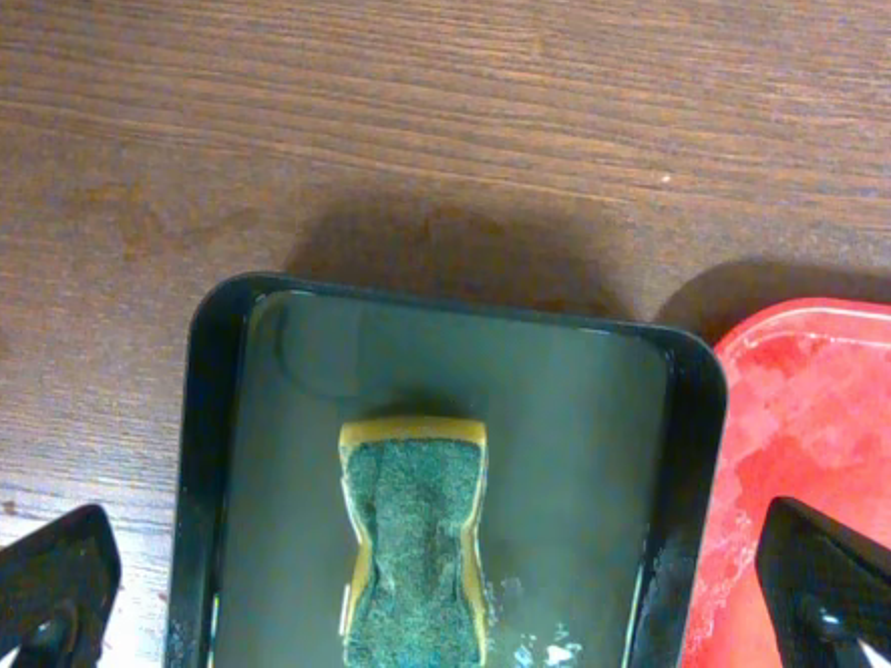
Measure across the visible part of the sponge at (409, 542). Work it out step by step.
True size ≈ 4.4 cm
Endpoints: (359, 542), (475, 542)
Size in the image = 475 - 359 = 116 px
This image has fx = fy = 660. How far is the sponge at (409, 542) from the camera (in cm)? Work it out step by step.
Depth = focal length * true size / size in the image = 660 * 4.4 / 116 = 25.0 cm
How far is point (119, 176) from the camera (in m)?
0.266
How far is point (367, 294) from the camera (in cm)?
23.5
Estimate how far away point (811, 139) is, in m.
0.259
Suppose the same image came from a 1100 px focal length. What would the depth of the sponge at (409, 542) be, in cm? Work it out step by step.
Depth = focal length * true size / size in the image = 1100 * 4.4 / 116 = 41.7 cm
